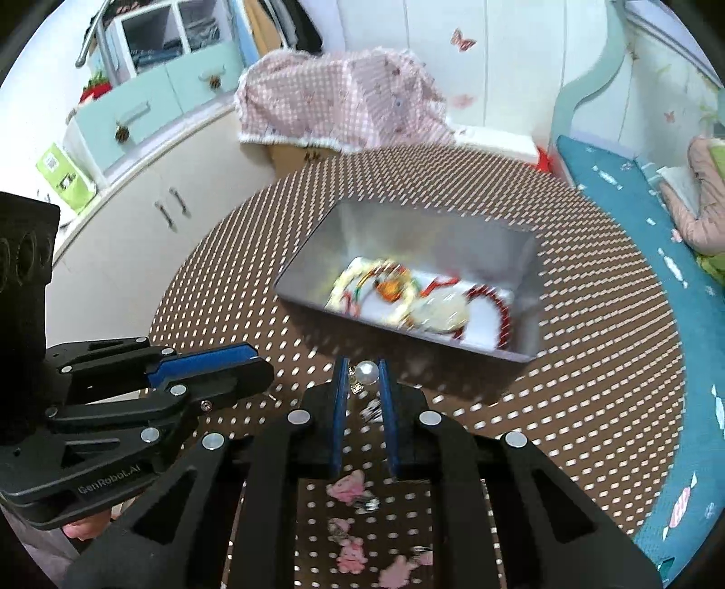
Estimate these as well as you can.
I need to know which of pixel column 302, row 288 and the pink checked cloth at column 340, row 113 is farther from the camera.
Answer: The pink checked cloth at column 340, row 113.
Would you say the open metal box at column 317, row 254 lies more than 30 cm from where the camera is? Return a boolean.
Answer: False
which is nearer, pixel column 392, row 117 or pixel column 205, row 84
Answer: Pixel column 205, row 84.
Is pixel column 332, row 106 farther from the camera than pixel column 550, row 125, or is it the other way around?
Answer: Pixel column 550, row 125.
